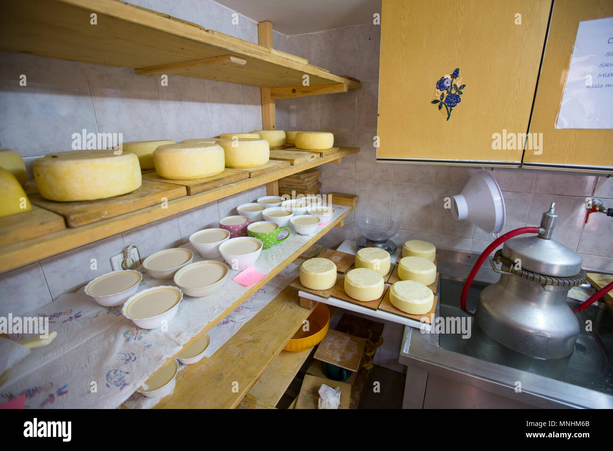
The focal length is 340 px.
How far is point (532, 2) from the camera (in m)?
0.866
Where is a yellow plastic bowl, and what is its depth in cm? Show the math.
Pixel: (313, 332)
Opposite edges: (292, 351), (328, 310)
Apparent size = √((328 − 292)² + (351 − 310)²) = 55 px
True size ≈ 21.5 cm
Distance = focal length × true size ÷ apparent size = 340 × 21.5 ÷ 55 = 132.9 cm
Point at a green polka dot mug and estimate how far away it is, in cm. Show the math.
Pixel: (267, 232)
Opposite edges: (247, 228), (286, 238)
Apparent size = √((286 − 247)² + (238 − 228)²) = 40 px
True size ≈ 12.8 cm
Distance = focal length × true size ÷ apparent size = 340 × 12.8 ÷ 40 = 108.8 cm
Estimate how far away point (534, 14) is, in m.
0.869
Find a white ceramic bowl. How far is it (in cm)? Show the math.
Pixel: (155, 318)
Opposite edges: (126, 317), (182, 300)
Apparent size = √((182 − 126)² + (317 − 300)²) = 59 px
True size ≈ 12.8 cm
Distance = focal length × true size ÷ apparent size = 340 × 12.8 ÷ 59 = 73.8 cm
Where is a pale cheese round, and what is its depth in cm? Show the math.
Pixel: (86, 175)
Opposite edges: (34, 178), (140, 171)
Apparent size = √((140 − 34)² + (178 − 171)²) = 106 px
True size ≈ 18.9 cm
Distance = focal length × true size ÷ apparent size = 340 × 18.9 ÷ 106 = 60.6 cm
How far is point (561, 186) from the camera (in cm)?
115.1
